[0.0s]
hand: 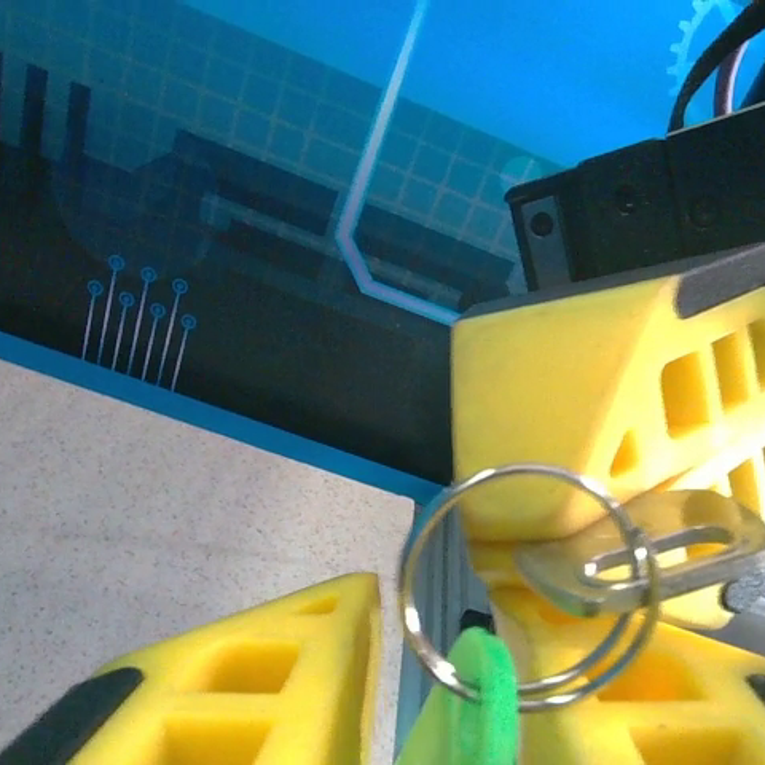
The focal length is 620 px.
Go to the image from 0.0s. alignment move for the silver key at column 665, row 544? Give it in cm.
Go 2.4 cm right and 2.7 cm up.
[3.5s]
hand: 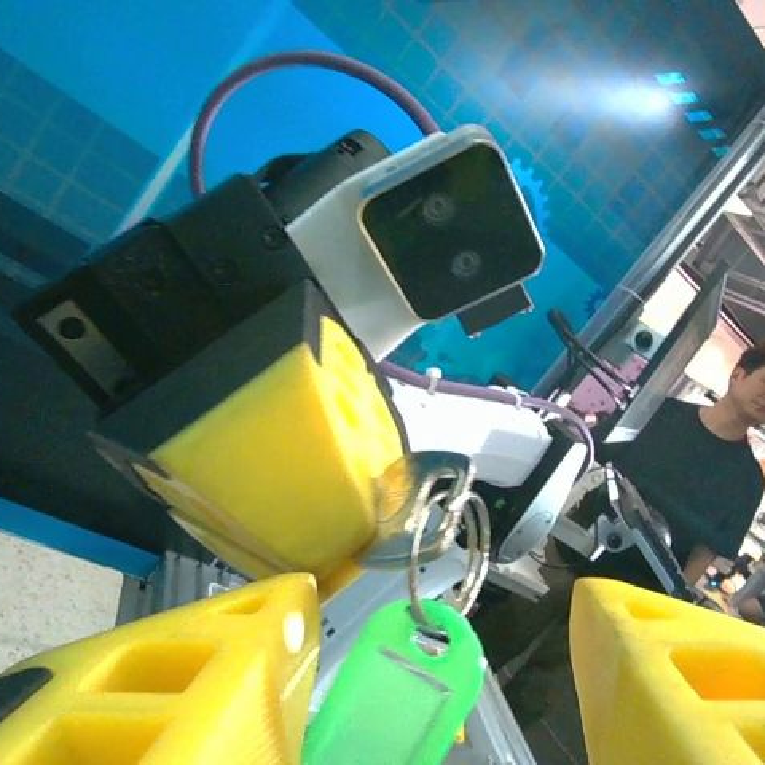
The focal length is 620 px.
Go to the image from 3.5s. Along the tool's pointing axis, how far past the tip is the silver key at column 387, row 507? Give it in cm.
About 2.0 cm, forward only.
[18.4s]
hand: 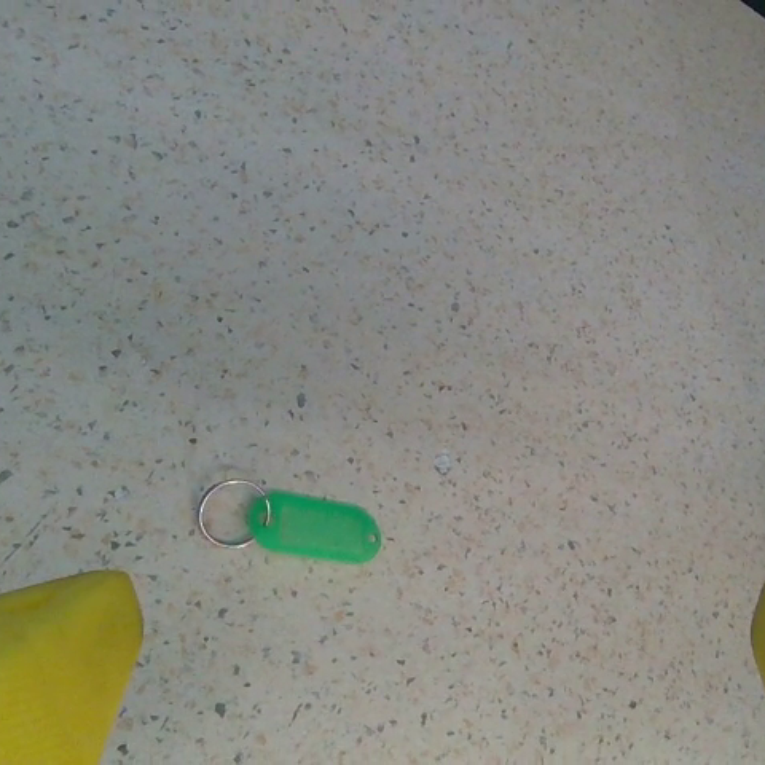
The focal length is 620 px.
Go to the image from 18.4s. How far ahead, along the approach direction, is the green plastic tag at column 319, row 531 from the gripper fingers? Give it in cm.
10.5 cm ahead.
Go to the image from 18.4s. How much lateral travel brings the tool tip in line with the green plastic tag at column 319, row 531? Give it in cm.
Close to 4.4 cm left.
